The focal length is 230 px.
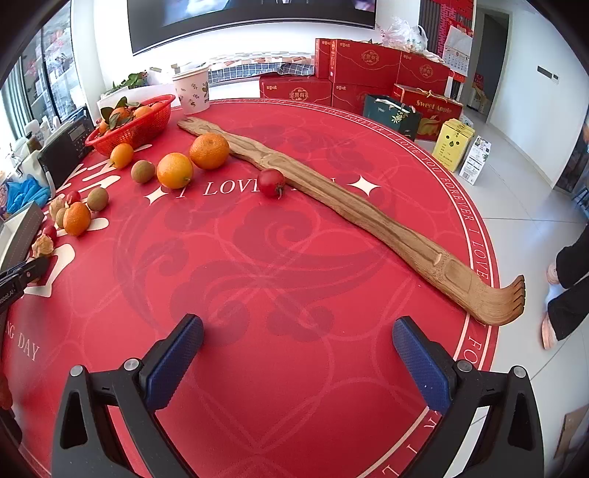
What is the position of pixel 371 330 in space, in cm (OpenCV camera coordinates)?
(4.0, 4.2, 11.0)

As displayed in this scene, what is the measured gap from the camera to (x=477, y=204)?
2.792ft

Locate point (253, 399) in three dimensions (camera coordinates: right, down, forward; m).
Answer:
(-0.020, 0.070, 0.089)

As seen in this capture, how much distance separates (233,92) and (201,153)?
144.9 cm

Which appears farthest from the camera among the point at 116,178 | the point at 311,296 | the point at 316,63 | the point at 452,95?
the point at 452,95

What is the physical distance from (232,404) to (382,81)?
4.862 ft

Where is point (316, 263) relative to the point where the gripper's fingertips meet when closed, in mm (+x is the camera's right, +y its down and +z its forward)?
(11, -29, 6)

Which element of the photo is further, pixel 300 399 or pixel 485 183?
pixel 485 183

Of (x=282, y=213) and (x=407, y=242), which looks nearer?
(x=407, y=242)

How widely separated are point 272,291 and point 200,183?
0.127 m

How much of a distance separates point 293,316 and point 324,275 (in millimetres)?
30

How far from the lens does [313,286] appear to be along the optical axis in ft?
0.413

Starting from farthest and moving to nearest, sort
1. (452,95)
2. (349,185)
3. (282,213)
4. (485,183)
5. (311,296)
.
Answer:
1. (452,95)
2. (485,183)
3. (349,185)
4. (282,213)
5. (311,296)

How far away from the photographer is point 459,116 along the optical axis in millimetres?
1011

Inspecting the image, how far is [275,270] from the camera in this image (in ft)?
0.434

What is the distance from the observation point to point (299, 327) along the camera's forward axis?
11.2 cm

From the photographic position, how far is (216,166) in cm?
18.8

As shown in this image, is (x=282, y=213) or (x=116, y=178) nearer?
(x=282, y=213)

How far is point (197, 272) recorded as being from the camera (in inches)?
5.16

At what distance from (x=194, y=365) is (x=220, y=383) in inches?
0.67

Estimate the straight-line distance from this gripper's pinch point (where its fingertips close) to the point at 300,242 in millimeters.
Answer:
45

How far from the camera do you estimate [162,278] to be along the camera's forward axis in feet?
0.419

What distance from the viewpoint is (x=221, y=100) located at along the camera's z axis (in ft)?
1.189

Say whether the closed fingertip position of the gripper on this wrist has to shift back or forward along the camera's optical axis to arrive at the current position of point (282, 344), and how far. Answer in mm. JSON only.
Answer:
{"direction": "back", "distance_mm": 23}

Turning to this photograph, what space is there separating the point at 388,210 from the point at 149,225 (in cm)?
19.0

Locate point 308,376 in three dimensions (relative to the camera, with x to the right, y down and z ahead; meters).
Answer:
(0.006, 0.060, 0.097)

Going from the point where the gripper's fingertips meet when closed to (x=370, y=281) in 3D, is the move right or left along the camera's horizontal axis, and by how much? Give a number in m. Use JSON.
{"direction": "right", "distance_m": 0.042}
